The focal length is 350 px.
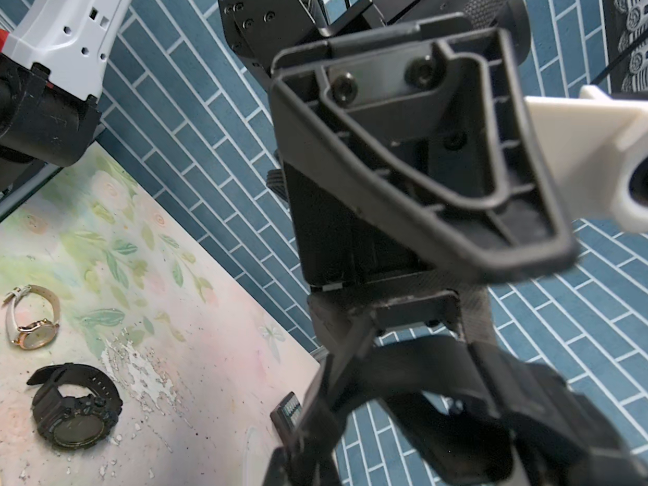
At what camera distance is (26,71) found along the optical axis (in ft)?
0.89

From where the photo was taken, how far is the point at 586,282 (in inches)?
29.30

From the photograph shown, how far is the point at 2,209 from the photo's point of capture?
0.36m

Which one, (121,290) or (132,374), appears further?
(121,290)

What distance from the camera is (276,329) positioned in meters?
0.84

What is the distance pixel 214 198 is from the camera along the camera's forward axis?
72.1cm

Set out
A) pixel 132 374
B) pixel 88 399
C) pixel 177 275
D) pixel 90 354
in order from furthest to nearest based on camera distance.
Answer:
pixel 177 275 → pixel 132 374 → pixel 90 354 → pixel 88 399

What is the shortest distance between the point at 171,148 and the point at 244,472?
21.26 inches

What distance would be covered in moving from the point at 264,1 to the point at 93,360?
1.210ft

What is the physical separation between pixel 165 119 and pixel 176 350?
1.304 feet

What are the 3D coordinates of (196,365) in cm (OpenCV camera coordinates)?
(-19.5, 17.4, 51.1)

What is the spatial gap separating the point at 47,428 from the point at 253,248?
0.54 m

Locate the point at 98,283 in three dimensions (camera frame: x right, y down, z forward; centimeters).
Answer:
(-29.2, 5.0, 42.7)

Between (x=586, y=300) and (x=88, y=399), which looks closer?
(x=88, y=399)

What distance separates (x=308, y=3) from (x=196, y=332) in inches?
18.53

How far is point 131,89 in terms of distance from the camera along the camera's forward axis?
607mm

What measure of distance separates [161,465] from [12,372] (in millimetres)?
181

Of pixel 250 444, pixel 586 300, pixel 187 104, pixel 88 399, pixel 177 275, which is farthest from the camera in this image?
pixel 586 300

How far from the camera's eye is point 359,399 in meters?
0.09

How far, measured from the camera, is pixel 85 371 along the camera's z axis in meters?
0.33

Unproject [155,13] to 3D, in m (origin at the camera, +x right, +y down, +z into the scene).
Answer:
(-0.276, -0.346, 0.564)

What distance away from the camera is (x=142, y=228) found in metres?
0.57

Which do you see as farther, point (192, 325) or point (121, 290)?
point (192, 325)
